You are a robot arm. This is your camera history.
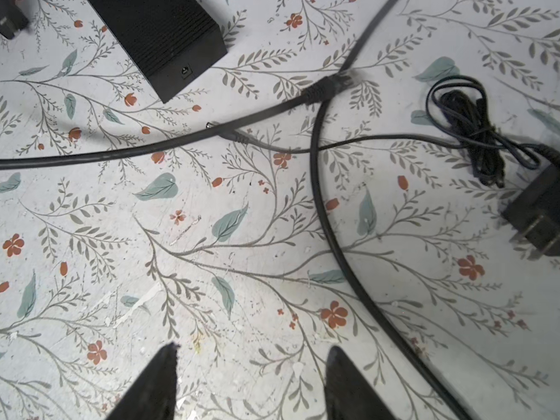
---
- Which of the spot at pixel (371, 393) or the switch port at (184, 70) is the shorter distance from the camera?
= spot at pixel (371, 393)
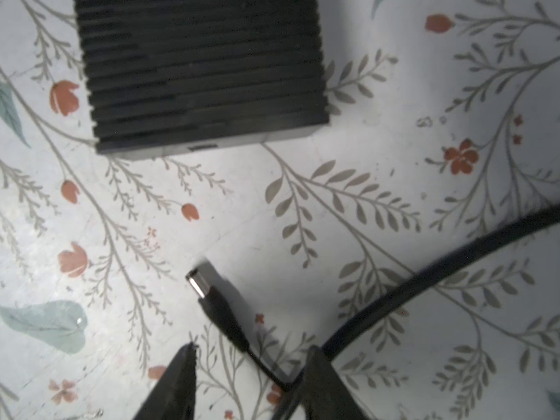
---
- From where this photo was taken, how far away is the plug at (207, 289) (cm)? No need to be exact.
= 11
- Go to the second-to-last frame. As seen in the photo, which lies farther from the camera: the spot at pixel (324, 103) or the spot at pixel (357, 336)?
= spot at pixel (324, 103)
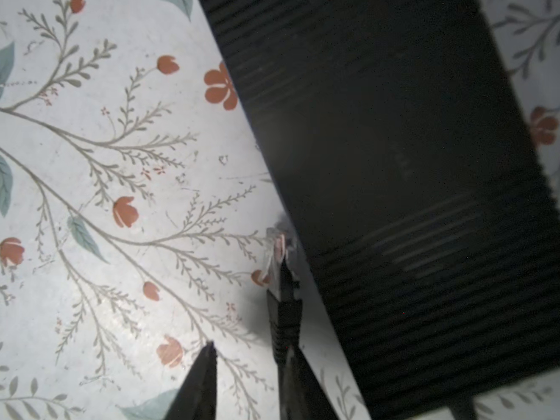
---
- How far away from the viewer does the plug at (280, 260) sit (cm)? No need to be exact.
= 10
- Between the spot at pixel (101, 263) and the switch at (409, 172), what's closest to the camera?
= switch at (409, 172)
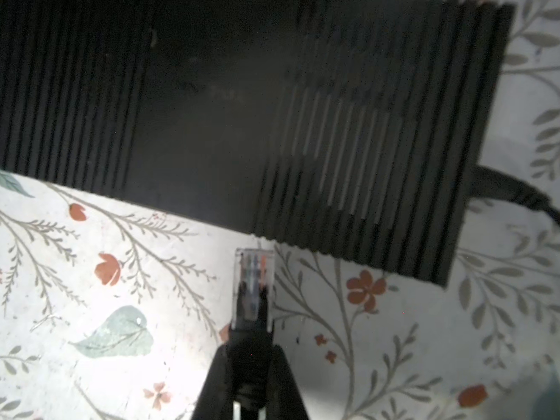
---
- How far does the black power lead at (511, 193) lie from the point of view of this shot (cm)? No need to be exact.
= 10
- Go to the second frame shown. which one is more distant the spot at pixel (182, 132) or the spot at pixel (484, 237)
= spot at pixel (484, 237)
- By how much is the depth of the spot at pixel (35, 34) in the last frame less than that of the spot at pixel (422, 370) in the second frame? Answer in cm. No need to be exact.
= 3
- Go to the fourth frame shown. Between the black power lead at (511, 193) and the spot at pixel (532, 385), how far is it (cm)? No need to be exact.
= 6
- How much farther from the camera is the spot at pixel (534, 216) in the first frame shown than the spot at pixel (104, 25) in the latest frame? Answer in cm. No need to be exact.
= 9
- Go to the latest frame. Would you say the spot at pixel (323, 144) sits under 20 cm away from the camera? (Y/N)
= Y
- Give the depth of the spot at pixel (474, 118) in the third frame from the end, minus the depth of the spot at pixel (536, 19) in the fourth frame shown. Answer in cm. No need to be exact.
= 2
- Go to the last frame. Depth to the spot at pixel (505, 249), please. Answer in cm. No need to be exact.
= 10
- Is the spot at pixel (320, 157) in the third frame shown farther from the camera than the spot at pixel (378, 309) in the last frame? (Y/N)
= N
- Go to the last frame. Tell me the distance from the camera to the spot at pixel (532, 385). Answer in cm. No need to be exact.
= 10
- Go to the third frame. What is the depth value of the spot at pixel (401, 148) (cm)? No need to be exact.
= 8
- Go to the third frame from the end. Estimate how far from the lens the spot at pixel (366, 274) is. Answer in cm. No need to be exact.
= 12
